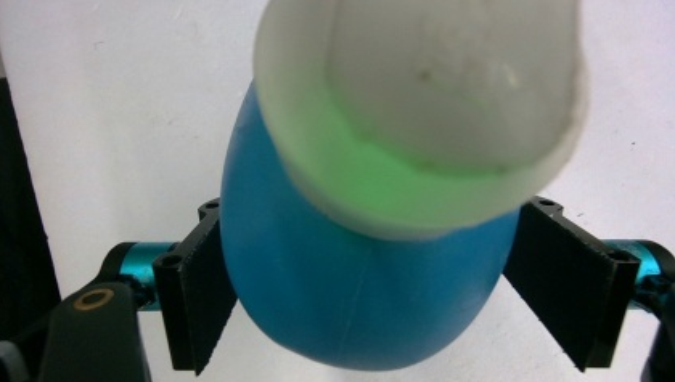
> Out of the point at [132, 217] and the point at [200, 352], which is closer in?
The point at [200, 352].
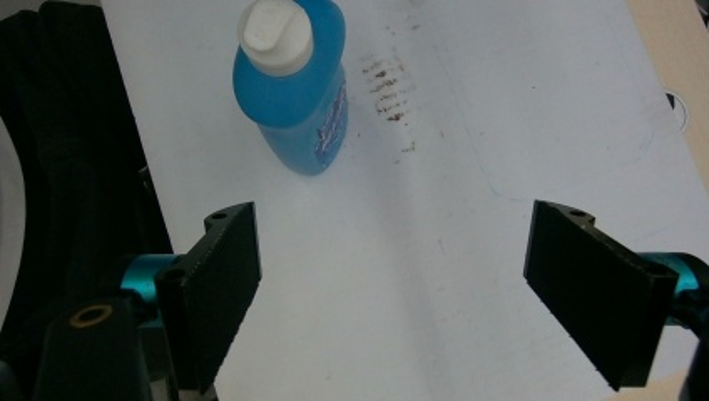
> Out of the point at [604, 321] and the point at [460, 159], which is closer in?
The point at [604, 321].
